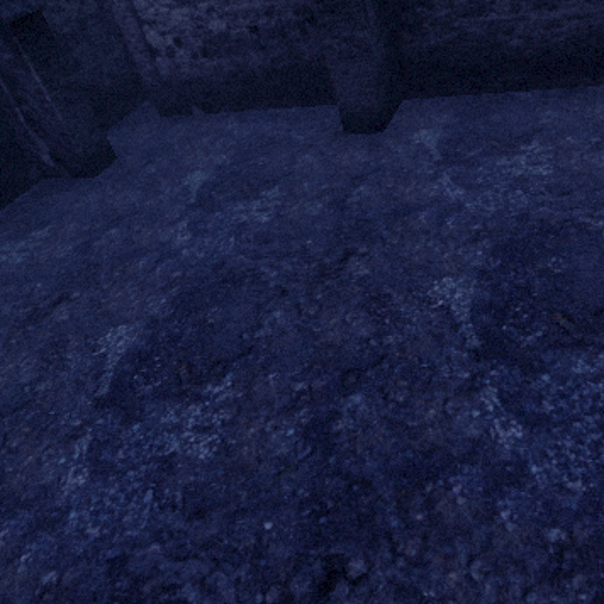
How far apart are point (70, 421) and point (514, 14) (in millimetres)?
7196

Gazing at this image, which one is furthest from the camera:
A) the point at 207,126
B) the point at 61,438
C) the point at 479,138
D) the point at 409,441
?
the point at 207,126

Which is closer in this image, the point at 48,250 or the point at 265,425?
the point at 265,425

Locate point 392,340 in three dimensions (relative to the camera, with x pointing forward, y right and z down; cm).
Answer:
(462, 81, 34)

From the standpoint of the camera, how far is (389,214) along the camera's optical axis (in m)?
6.13

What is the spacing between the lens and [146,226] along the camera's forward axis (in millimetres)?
7430

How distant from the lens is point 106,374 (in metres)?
5.34

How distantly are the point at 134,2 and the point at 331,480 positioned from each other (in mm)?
8658

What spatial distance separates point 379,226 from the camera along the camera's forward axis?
19.7 feet

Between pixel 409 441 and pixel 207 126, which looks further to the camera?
pixel 207 126

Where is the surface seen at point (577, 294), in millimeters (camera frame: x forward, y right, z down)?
(4408, 2381, -65)

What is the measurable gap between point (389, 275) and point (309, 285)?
81cm

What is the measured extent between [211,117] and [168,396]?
257 inches

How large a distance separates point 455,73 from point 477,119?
1.02 metres

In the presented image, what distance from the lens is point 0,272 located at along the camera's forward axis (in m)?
7.48

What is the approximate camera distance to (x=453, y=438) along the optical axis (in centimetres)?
371

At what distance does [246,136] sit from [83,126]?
244 cm

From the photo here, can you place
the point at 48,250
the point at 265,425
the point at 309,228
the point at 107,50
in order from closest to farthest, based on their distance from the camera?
the point at 265,425 < the point at 309,228 < the point at 48,250 < the point at 107,50

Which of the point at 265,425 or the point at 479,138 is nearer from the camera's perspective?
the point at 265,425

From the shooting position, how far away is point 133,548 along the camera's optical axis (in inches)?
150

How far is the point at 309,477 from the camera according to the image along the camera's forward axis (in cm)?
382

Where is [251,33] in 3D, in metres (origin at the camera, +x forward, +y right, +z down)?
(8.83, -0.71, -4.16)

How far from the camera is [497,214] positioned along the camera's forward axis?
558 centimetres
